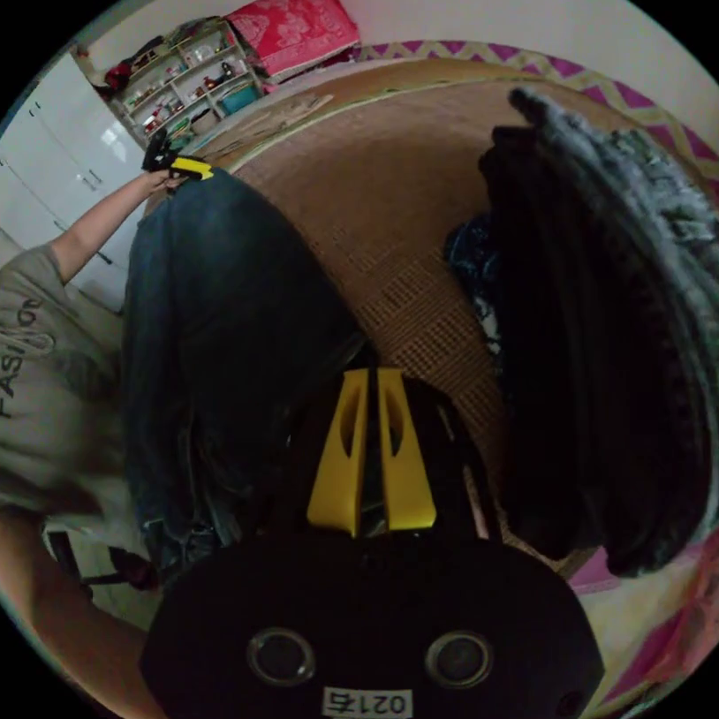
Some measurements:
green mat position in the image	no green mat in this image
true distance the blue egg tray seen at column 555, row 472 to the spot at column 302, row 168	can't see any blue egg tray
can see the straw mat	yep
